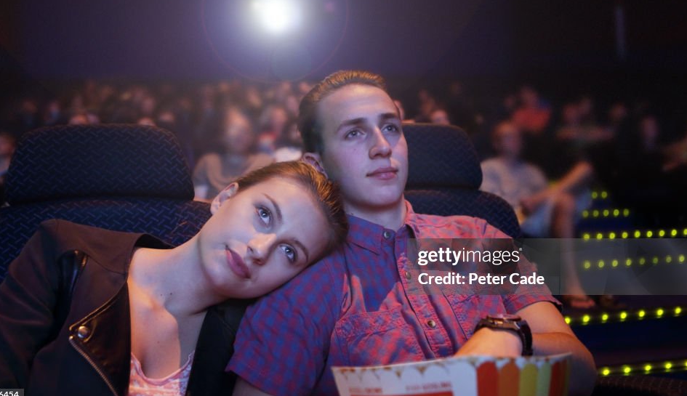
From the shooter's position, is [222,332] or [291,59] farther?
[291,59]

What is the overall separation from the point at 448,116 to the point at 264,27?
1.69m

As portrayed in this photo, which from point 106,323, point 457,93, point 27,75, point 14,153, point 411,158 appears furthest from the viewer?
point 457,93

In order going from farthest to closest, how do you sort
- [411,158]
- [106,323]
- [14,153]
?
[411,158], [14,153], [106,323]

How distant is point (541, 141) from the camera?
210 inches

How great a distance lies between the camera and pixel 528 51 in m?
5.39

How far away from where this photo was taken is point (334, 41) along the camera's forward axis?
4794 millimetres

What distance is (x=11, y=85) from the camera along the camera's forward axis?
4.14 m

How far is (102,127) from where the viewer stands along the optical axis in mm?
1398

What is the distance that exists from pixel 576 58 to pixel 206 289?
5101 mm

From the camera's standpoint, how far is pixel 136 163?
1391mm

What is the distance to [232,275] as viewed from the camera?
43.1 inches

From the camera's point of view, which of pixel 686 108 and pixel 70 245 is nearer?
pixel 70 245

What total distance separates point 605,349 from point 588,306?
2.43ft

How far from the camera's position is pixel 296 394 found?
1.09 metres

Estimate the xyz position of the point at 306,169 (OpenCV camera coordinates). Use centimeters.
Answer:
(-8, -6, 126)

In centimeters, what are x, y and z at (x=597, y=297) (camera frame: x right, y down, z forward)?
(139, 55, 330)

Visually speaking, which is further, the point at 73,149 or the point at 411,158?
the point at 411,158

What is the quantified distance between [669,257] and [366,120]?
2353mm

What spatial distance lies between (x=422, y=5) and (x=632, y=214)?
2.34 metres

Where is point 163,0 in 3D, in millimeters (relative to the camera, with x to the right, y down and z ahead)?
(-1360, -1498, 4500)

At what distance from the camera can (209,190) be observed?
159 inches

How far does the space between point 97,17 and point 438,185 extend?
3.60 m
